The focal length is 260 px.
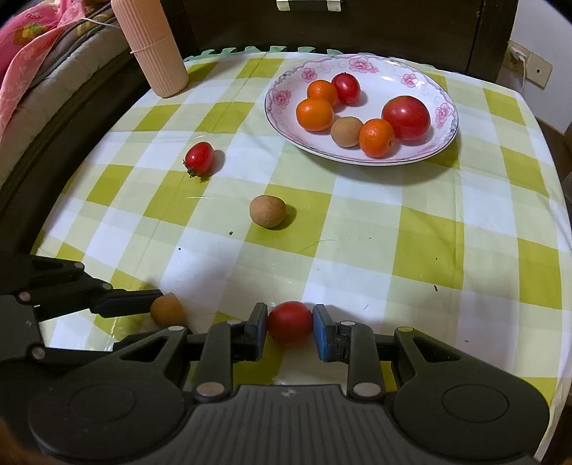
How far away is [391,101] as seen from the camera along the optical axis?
0.193 meters

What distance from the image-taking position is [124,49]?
0.292 m

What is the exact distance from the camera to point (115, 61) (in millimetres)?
289

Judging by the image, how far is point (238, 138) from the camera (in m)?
0.254

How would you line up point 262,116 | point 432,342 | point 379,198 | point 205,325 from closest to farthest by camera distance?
point 432,342 < point 205,325 < point 379,198 < point 262,116

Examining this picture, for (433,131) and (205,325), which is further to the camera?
(433,131)

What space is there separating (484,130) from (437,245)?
0.170m

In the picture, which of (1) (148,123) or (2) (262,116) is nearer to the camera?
(2) (262,116)

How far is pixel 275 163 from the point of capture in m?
0.234

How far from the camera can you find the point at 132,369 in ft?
0.187

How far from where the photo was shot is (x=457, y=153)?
0.683 ft

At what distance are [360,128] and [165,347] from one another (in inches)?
8.15

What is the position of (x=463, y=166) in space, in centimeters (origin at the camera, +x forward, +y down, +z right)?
(20.1, -7.6, 16.4)

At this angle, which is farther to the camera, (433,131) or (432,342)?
(433,131)

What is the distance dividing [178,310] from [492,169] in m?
0.300

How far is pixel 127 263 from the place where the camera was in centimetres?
21.0

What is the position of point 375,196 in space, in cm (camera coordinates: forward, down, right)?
(20.4, -4.2, 7.0)

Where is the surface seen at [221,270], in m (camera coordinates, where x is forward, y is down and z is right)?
(0.197, 0.017, -0.050)

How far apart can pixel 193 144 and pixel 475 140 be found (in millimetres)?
303

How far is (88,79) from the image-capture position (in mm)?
261

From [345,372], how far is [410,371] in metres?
0.100

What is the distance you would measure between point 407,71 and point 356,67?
2.37 inches

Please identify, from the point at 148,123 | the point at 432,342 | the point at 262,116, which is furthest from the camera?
the point at 148,123
